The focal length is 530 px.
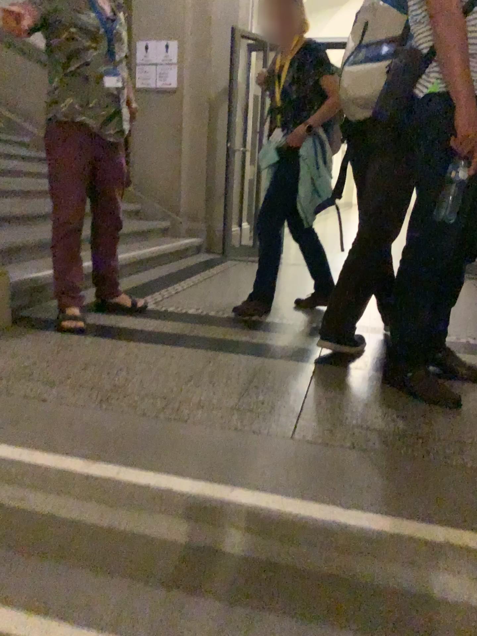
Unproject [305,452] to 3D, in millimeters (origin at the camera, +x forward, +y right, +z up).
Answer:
(1368, 175, -364)

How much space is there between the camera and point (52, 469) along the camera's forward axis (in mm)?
1275

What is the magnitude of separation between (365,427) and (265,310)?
1388mm

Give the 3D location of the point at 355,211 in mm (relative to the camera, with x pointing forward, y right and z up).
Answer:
(2762, 613, 519)

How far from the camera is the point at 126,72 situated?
2.42m

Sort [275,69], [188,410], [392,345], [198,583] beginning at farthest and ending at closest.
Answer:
[275,69]
[392,345]
[188,410]
[198,583]

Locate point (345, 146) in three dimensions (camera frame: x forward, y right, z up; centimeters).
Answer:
(262, 53, 81)

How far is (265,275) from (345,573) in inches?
75.6

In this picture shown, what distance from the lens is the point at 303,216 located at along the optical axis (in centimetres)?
289

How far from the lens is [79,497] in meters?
1.31

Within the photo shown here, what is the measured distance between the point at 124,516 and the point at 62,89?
6.12ft

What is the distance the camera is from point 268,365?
2.03 meters

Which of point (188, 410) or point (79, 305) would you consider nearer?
point (188, 410)

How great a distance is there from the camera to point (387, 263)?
6.82ft

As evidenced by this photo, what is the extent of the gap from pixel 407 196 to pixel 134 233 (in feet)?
10.5

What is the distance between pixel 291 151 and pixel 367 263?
3.09ft

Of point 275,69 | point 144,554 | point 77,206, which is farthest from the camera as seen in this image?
point 275,69

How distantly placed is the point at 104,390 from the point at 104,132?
1.33m

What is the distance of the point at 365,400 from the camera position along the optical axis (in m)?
1.73

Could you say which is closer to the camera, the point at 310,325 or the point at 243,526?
the point at 243,526

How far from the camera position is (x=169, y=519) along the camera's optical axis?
1.28 meters

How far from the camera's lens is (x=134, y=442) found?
1.38m
